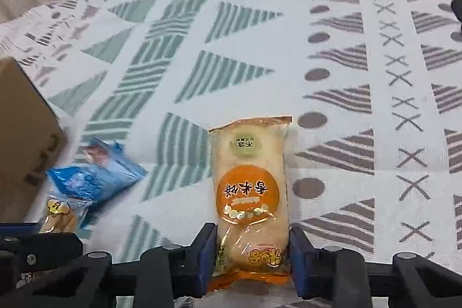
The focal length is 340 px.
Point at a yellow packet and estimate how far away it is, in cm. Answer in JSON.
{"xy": [250, 190], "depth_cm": 14.8}
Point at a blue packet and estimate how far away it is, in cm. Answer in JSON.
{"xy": [110, 171], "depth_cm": 21.6}
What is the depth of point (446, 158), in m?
0.184
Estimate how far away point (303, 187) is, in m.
0.198
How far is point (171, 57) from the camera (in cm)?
31.8
